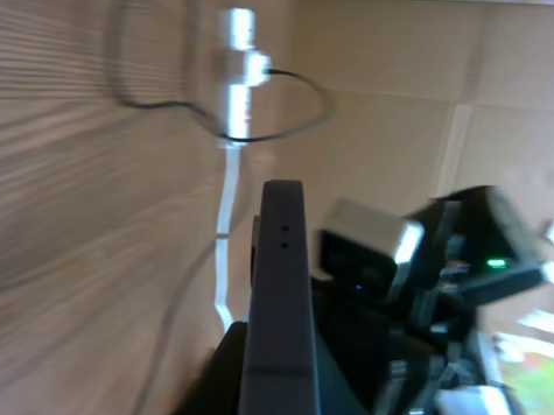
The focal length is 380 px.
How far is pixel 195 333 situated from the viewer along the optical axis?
0.634m

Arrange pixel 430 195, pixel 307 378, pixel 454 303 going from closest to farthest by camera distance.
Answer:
pixel 307 378, pixel 454 303, pixel 430 195

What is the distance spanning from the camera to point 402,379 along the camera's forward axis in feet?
0.619

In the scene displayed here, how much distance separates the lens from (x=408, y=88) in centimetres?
92.6

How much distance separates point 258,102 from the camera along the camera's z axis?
2.561 ft

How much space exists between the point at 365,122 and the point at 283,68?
248mm

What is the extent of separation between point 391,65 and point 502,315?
2.330 feet

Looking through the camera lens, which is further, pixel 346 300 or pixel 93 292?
pixel 93 292

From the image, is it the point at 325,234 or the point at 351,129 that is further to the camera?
the point at 351,129

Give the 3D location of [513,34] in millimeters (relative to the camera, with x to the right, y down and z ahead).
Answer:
(520, -381, 848)

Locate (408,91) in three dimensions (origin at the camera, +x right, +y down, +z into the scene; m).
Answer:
(0.318, -0.281, 0.928)

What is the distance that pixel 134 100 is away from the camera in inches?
14.35

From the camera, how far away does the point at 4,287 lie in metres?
0.250

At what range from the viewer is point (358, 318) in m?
0.211

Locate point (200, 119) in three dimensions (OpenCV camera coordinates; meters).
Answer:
(-0.106, -0.121, 0.518)

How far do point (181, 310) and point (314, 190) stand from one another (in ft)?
1.910

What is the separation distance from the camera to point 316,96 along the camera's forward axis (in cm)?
97.9

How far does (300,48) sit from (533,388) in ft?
3.623

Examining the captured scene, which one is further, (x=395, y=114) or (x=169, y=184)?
(x=395, y=114)

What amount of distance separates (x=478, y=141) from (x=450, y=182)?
11.4 cm

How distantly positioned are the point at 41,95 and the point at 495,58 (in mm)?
933

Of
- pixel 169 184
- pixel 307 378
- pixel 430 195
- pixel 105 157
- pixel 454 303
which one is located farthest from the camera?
pixel 430 195

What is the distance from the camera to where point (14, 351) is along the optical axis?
266 mm
